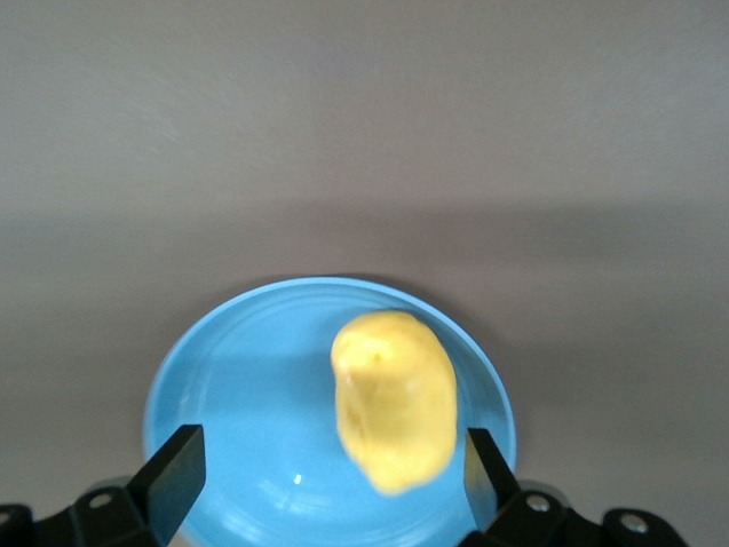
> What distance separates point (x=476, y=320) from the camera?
I'd say 24.2 centimetres.
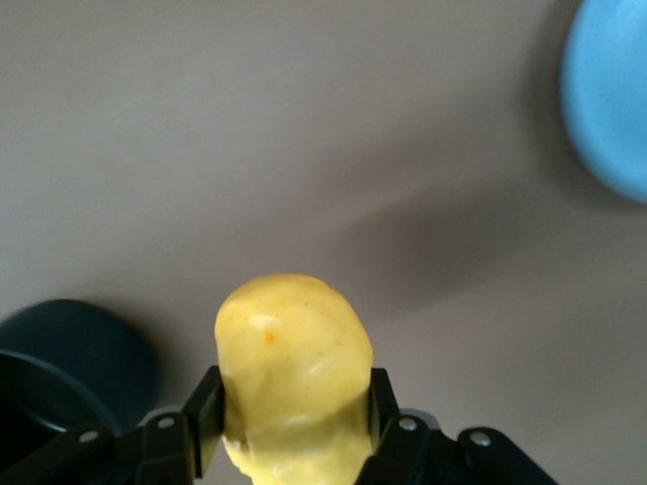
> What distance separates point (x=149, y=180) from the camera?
I'd say 31.2 centimetres.
